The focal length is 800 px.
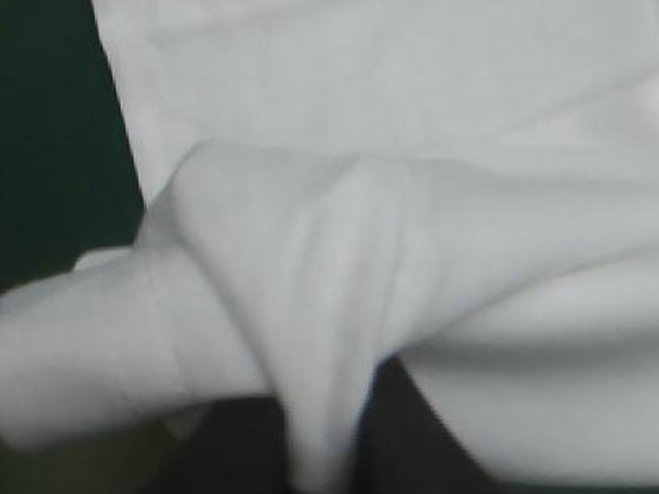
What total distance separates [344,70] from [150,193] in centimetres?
7.1

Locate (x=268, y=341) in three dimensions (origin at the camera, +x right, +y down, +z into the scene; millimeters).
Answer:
(-8, 12, 107)

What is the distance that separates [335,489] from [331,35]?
0.169m

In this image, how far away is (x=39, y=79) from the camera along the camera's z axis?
0.823 ft

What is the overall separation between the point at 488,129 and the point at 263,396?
0.167 metres

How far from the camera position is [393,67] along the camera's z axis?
0.245 meters

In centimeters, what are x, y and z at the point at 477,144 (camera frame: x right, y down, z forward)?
(4.5, -3.1, 24.5)

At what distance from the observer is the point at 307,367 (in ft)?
0.345

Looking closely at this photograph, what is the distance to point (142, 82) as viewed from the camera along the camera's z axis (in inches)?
9.79

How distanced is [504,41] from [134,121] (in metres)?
0.117

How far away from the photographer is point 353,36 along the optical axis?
246mm

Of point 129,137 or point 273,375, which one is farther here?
point 129,137

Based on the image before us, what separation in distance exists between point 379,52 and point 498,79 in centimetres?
3.7

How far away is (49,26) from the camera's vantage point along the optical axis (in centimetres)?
25.0

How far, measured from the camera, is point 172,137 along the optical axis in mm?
249

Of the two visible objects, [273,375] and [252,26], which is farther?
[252,26]

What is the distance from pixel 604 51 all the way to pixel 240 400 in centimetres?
19.0

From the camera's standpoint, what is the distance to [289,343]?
109 mm

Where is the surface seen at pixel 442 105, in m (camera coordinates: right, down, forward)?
(0.035, -0.044, 0.245)

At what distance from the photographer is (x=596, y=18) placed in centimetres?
24.2
